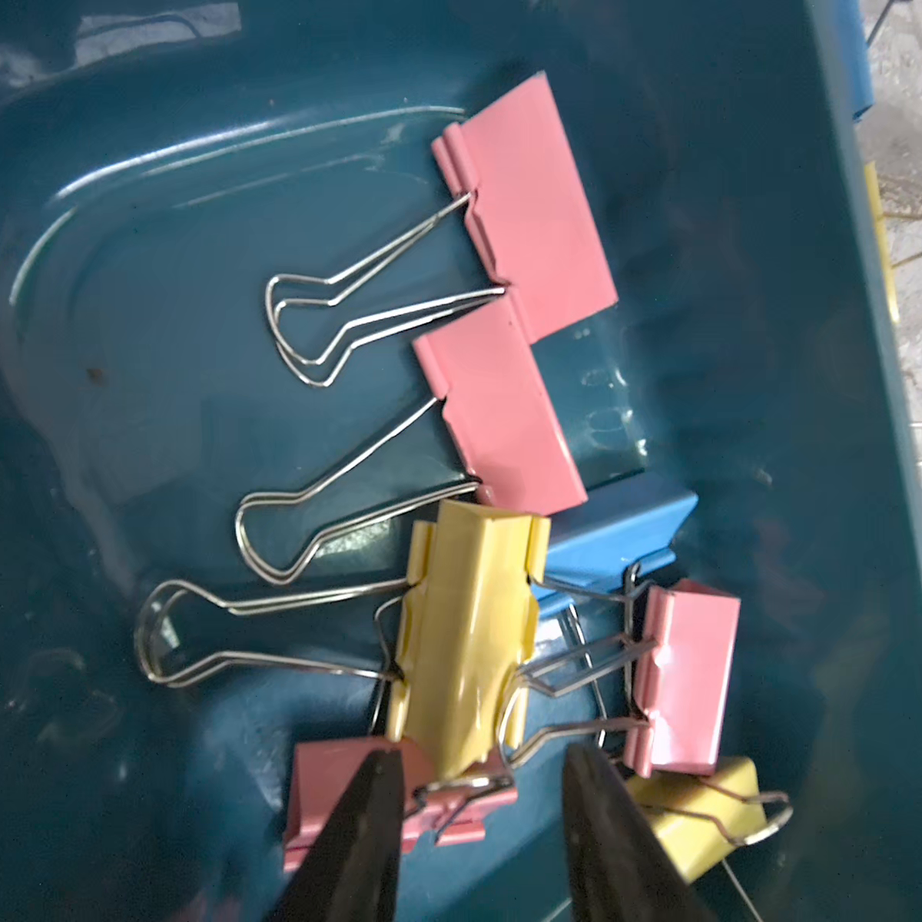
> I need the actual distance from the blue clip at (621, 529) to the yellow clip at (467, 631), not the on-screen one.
5.2cm
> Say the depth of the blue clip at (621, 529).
13.6cm
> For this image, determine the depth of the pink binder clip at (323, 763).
11.6cm
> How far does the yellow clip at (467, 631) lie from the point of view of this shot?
10.8cm
